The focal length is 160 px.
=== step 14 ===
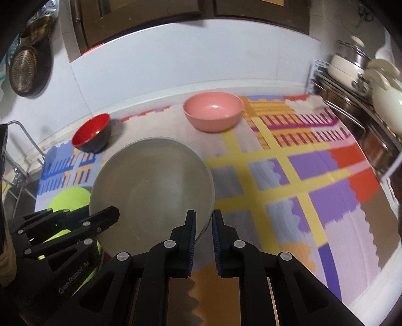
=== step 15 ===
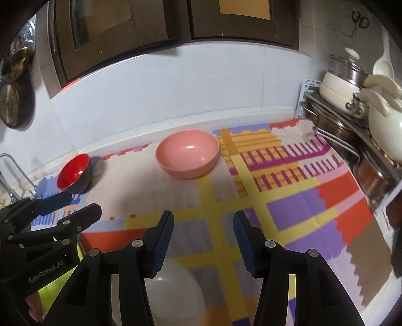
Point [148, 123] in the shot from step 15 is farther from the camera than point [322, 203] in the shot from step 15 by 13 cm.
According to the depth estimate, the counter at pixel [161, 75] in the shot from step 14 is 33 cm from the camera.
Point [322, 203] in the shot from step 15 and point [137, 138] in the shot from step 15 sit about 46 cm from each other.
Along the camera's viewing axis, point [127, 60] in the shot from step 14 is 27 cm out.
